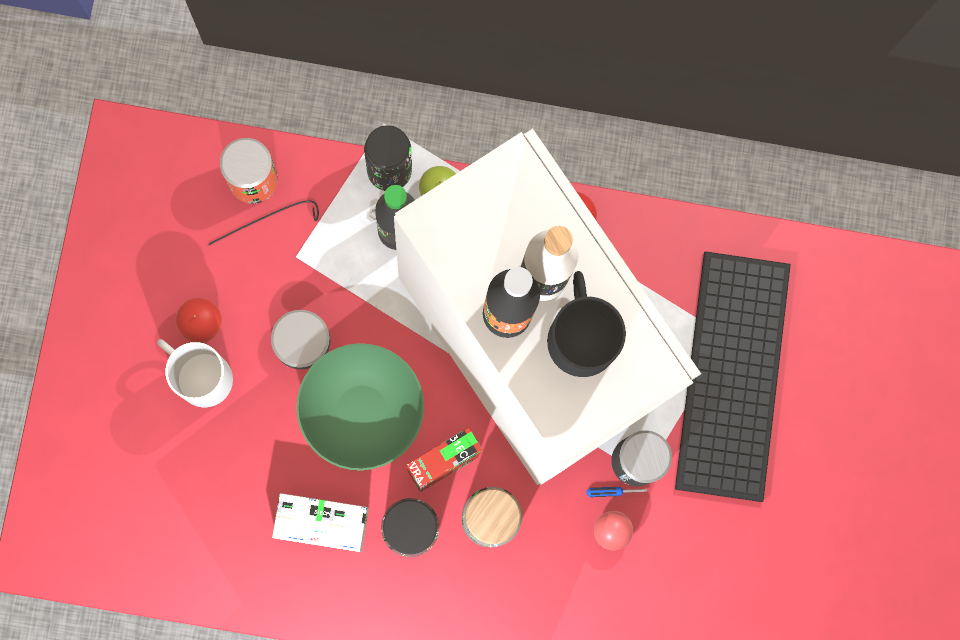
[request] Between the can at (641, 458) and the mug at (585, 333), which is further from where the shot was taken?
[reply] The can
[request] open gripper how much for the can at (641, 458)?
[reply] 0.3 feet
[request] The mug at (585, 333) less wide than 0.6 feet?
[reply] Yes
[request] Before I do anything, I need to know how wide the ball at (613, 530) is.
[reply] 0.2 feet
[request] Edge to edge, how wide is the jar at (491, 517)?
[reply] 0.3 feet
